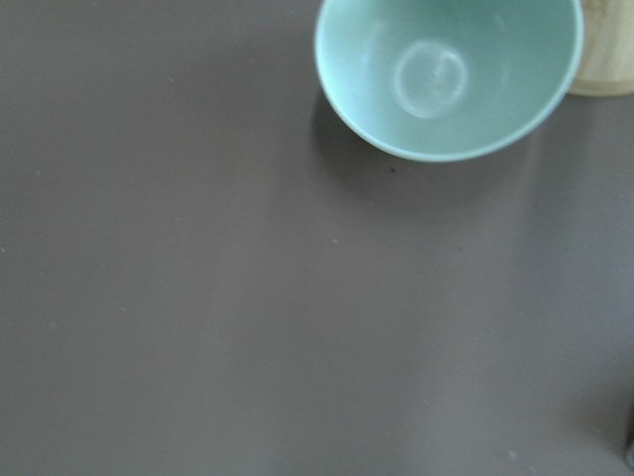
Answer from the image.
[request] Give the depth of the spot at pixel column 31, row 203 relative to the camera. Report lengths in cm. Leave out the unit.
[reply] 33.2
[request] please estimate depth for the spot at pixel column 521, row 347
Report lengths in cm. Leave out the unit.
[reply] 27.5
[request] distance from camera to the spot at pixel column 108, row 156, in cm? Leave out the unit.
[reply] 32.5
